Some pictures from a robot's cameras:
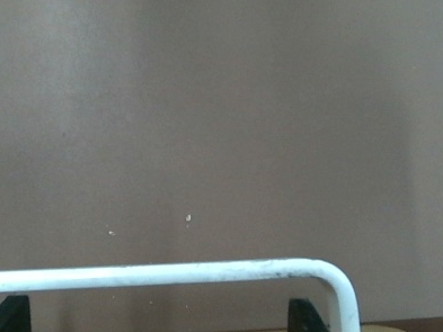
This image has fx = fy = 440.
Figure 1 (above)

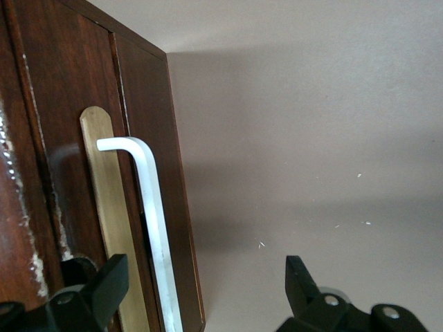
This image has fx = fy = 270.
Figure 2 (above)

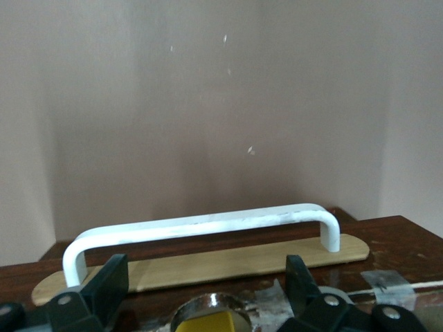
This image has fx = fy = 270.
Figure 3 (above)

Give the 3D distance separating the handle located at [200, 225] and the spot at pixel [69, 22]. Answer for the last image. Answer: About 24 centimeters
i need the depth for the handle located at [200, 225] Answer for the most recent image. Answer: About 16 centimeters
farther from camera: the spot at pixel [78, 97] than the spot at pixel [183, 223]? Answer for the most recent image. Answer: Yes
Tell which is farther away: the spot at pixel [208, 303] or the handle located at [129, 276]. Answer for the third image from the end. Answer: The spot at pixel [208, 303]
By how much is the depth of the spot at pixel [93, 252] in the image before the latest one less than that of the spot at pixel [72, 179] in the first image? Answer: 14 centimeters
